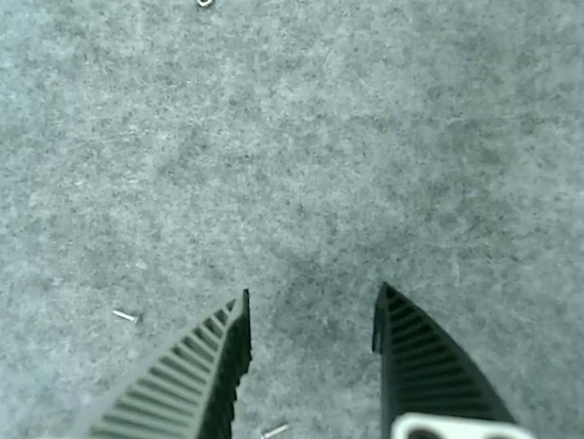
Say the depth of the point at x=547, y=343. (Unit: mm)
153 mm
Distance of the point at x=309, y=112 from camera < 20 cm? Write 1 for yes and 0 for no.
1
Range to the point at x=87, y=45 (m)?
0.157 m
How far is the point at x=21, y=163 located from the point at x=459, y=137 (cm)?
14.6 cm
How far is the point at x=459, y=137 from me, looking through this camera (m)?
0.157 m
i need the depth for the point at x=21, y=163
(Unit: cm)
15.3 cm
